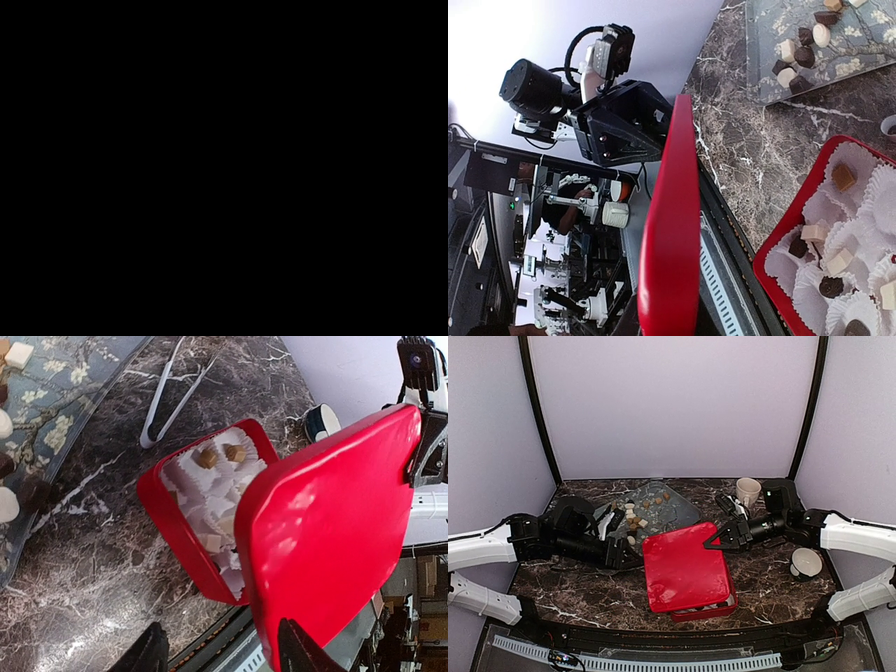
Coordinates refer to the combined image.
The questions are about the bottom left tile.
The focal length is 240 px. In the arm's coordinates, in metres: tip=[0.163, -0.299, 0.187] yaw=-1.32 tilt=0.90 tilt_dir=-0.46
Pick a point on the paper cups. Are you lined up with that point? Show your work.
Paper cups: pixel (223, 486)
Where the gripper would land if lowered straight down: (115, 587)
Error right in the image ≈ 0.129 m
Error up in the image ≈ 0.126 m
Image right, in the arm's axes = (cos(yaw), sin(yaw)) = (cos(-1.32), sin(-1.32)) = (0.248, -0.969)
Image up, in the arm's axes = (-sin(yaw), cos(yaw)) = (0.969, 0.248)
Move = error right × image right + error up × image up = 0.129 × (0.248, -0.969) + 0.126 × (0.969, 0.248) = (0.154, -0.094) m
New position = tip + move = (0.163, -0.299) + (0.154, -0.094) = (0.317, -0.393) m
Length of the move = √(0.154² + (-0.094)²) = 0.180 m
Lined up (within 0.02 m)? 0.180 ≥ 0.02, so no
